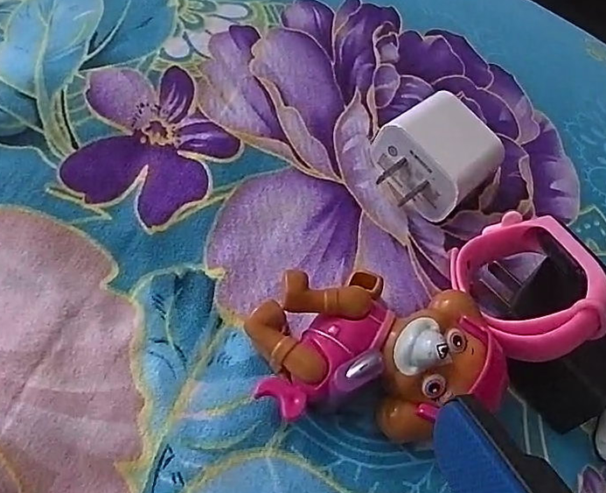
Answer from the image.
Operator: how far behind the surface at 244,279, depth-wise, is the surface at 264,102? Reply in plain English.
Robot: How much farther the surface at 264,102 is than the surface at 244,279 from the camera: 4.2 cm.
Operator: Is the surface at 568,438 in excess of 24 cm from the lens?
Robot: No.
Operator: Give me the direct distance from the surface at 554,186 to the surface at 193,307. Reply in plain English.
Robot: The distance separating the surface at 554,186 and the surface at 193,307 is roughly 18.6 cm.
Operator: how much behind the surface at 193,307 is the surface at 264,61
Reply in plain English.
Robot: The difference in camera distance, the surface at 264,61 minus the surface at 193,307, is 6.5 cm.
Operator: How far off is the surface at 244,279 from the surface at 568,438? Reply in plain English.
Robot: The Euclidean distance from the surface at 568,438 to the surface at 244,279 measures 14.0 cm.
